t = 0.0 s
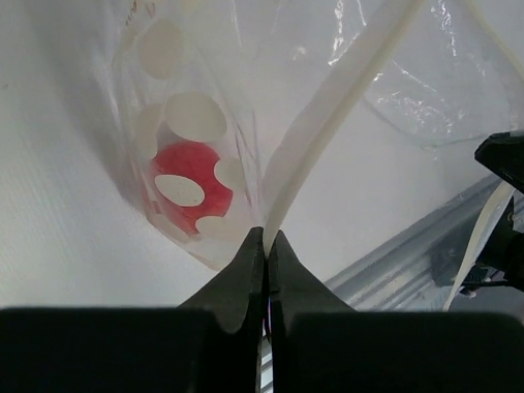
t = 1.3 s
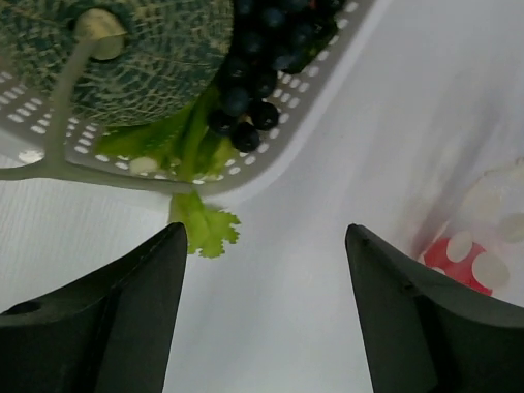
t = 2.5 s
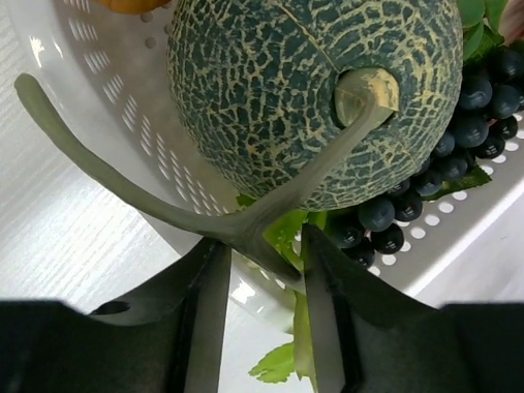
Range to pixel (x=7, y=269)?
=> approx. 8.3 inches
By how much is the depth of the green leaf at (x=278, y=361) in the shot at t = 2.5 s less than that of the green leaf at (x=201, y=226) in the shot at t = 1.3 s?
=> 2.2 inches
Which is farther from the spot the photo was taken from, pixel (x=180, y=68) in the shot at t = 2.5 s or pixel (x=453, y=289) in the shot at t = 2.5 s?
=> pixel (x=453, y=289) in the shot at t = 2.5 s
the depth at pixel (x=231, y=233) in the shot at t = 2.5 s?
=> approx. 4.8 inches
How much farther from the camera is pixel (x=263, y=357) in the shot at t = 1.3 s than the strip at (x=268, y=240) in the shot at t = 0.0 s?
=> 10.8 inches
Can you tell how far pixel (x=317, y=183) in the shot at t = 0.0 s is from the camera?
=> approx. 17.0 inches
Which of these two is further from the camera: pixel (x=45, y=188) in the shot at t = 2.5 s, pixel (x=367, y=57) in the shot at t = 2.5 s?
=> pixel (x=45, y=188) in the shot at t = 2.5 s
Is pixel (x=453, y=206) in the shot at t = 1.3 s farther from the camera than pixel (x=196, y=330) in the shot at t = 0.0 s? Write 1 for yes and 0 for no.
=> 1
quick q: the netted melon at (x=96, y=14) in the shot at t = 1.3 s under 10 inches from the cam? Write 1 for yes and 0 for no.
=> 1
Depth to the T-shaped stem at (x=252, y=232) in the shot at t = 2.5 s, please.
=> approx. 4.8 inches
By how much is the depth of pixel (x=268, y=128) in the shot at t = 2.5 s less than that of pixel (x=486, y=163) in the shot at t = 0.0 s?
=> 2.9 inches
